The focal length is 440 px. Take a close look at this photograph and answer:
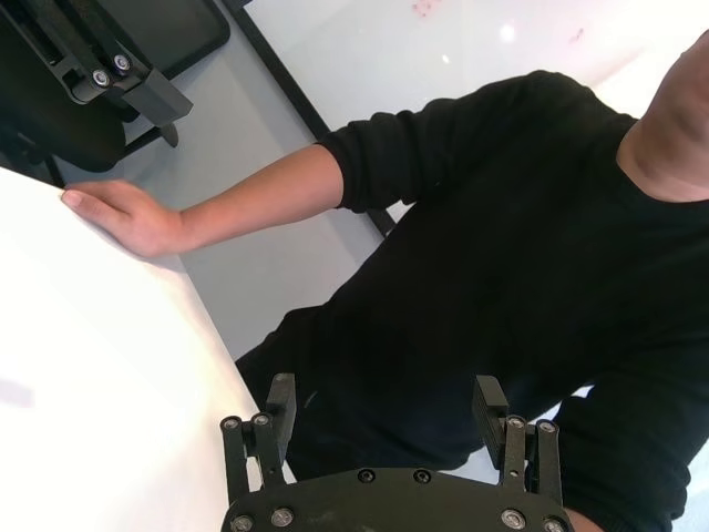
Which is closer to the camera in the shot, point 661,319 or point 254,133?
point 661,319

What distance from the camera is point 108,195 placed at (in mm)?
450

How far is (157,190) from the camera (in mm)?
1665

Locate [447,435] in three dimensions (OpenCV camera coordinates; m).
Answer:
(0.125, 0.225, 0.589)

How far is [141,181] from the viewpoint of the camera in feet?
5.559

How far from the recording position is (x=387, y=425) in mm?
610

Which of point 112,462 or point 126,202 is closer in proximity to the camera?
point 112,462

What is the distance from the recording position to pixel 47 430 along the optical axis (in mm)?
271

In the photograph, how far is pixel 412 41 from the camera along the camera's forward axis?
1.451m

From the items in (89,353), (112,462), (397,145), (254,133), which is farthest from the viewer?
(254,133)

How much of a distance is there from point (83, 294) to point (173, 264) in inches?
6.90

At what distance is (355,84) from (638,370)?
51.29 inches

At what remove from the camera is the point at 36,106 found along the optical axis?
1.206 m

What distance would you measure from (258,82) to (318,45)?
0.253m

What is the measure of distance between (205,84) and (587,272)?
1605 mm

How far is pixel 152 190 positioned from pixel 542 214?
1541 mm

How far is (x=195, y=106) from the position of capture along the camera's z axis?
65.53 inches

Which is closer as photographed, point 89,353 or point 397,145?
point 89,353

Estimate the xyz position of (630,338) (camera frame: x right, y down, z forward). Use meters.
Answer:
(0.300, 0.076, 0.470)

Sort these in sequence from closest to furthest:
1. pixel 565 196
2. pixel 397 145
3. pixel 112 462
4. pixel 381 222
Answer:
1. pixel 112 462
2. pixel 565 196
3. pixel 397 145
4. pixel 381 222

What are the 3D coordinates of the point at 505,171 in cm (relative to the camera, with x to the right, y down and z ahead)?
(19.2, -12.3, 55.3)

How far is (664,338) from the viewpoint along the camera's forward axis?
0.453 metres

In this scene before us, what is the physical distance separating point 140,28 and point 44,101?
0.524 m
